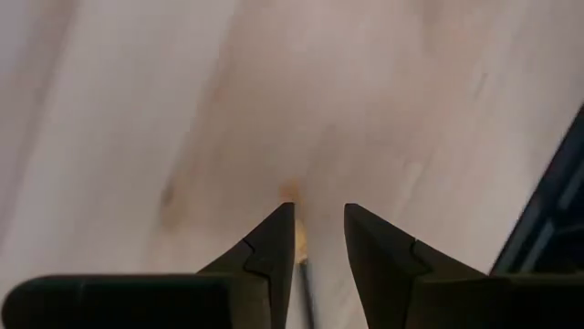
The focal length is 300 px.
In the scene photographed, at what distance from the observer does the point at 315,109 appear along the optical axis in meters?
0.12

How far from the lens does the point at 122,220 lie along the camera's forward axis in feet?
0.37

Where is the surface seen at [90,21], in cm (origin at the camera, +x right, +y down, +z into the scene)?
(-6.8, -4.9, 9.8)

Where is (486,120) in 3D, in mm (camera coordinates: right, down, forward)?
(85, -21, 130)

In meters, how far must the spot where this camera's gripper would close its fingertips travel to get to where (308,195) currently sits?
0.02

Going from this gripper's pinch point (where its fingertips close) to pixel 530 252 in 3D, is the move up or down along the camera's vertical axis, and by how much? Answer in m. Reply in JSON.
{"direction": "down", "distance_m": 0.023}

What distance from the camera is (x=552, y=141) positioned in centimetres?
13.7

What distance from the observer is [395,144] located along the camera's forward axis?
0.12 metres

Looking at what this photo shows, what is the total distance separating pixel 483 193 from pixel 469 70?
56 millimetres

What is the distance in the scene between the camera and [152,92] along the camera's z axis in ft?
0.34

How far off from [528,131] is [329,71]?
0.10m

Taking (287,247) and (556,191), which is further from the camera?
(556,191)

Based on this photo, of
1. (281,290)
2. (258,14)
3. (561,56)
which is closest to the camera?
(281,290)

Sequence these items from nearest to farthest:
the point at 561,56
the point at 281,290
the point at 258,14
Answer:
1. the point at 281,290
2. the point at 258,14
3. the point at 561,56

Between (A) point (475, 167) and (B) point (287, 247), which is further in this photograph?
(A) point (475, 167)

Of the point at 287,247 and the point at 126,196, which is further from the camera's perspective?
the point at 126,196

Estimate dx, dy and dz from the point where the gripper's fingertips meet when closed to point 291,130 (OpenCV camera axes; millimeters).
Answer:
(-11, -33, 6)

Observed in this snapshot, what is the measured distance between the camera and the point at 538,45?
0.415 feet

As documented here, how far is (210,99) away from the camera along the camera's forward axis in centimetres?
10.9

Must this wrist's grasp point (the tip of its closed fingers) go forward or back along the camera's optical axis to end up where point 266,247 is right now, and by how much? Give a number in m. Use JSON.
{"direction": "back", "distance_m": 0.038}

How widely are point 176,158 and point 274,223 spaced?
0.05 metres

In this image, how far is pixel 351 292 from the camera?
5.33 inches

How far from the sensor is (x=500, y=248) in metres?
0.14

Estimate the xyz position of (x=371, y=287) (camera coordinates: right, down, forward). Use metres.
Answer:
(0.021, 0.032, 0.079)

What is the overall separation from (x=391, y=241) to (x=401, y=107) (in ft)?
0.22

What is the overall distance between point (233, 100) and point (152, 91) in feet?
0.09

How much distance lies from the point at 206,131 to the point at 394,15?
85mm
